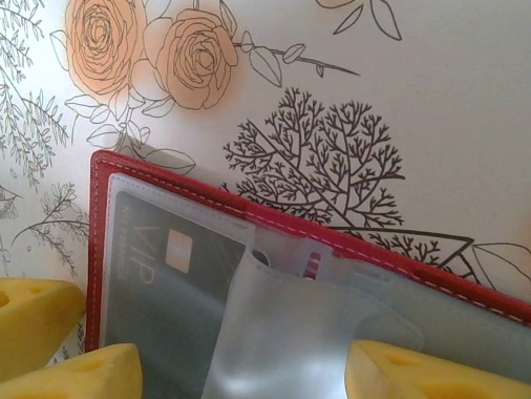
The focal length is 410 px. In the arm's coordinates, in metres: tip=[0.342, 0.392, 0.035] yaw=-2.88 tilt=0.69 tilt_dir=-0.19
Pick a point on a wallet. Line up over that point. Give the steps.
Wallet: pixel (242, 299)
Where the gripper would land: (262, 347)
Offset right in the picture ≈ -0.004 m
Offset up in the picture ≈ 0.011 m
Picture right, in the arm's axes = (cos(yaw), sin(yaw)) = (cos(-2.88), sin(-2.88)) = (-0.966, -0.259)
Picture up, in the arm's axes = (-sin(yaw), cos(yaw)) = (0.259, -0.966)
Move = offset right · picture right + offset up · picture up = -0.004 · (-0.966, -0.259) + 0.011 · (0.259, -0.966) = (0.007, -0.010) m
Target = tip + move = (0.342, 0.392) + (0.007, -0.010) = (0.349, 0.382) m
Length of the move = √(0.007² + (-0.010)²) = 0.012 m
Already lined up (within 0.02 m)? 0.012 < 0.02, so yes
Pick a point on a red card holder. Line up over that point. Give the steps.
Red card holder: pixel (107, 163)
Where the gripper would land: (262, 347)
Offset right in the picture ≈ -0.064 m
Offset up in the picture ≈ 0.043 m
Picture right, in the arm's axes = (cos(yaw), sin(yaw)) = (cos(-2.88), sin(-2.88)) = (-0.966, -0.259)
Picture up, in the arm's axes = (-sin(yaw), cos(yaw)) = (0.259, -0.966)
Move = offset right · picture right + offset up · picture up = -0.064 · (-0.966, -0.259) + 0.043 · (0.259, -0.966) = (0.073, -0.025) m
Target = tip + move = (0.342, 0.392) + (0.073, -0.025) = (0.415, 0.367) m
Length of the move = √(0.073² + (-0.025)²) = 0.077 m
Already lined up (within 0.02 m)? 0.077 ≥ 0.02, so no
